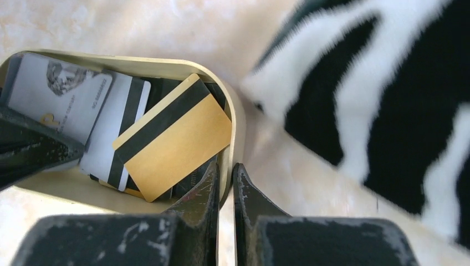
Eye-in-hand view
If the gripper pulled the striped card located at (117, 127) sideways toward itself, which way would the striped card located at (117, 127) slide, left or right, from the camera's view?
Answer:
right
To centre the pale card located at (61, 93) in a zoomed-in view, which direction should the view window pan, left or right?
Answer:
left
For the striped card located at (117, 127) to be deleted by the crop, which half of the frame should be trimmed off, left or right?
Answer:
left
